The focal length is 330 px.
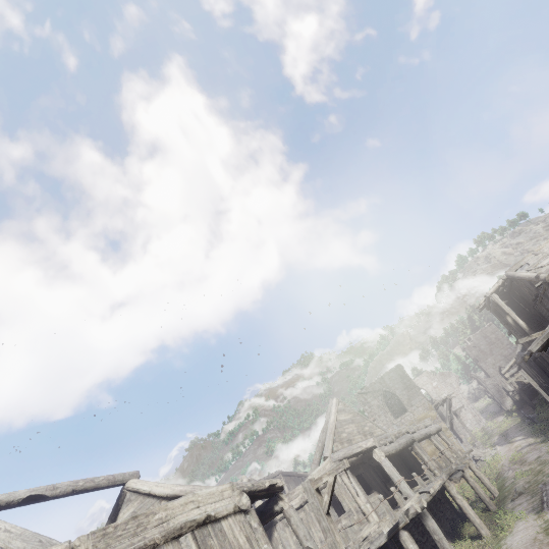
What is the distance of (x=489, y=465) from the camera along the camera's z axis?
87.3 ft

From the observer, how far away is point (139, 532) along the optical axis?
7.73 m

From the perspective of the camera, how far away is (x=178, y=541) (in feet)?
26.8

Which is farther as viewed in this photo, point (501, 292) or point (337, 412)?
point (501, 292)

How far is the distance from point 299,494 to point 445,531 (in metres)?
8.48

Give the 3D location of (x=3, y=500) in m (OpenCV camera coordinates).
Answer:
(-7.99, 6.73, 10.43)

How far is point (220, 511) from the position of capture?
940 centimetres

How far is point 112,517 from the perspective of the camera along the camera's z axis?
504 inches

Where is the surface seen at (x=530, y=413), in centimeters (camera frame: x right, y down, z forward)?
(3069, 1654, 3744)

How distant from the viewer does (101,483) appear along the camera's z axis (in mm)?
12390

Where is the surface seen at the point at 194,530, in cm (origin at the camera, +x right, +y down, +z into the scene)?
(-199, 651, 863)

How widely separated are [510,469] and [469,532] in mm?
8726

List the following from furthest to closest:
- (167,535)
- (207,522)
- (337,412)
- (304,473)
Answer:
(304,473)
(337,412)
(207,522)
(167,535)

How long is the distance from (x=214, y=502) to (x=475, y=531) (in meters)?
15.6

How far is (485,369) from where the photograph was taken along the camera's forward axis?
4996 cm

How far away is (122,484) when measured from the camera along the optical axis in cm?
1294

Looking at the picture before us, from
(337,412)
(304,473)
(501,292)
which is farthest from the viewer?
(304,473)

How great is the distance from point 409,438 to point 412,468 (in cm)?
503

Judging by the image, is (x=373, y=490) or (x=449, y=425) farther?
(x=449, y=425)

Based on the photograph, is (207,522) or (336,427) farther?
(336,427)

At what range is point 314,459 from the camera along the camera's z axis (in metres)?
19.2

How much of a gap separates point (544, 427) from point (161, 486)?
108ft

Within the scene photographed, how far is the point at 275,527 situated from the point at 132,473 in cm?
831
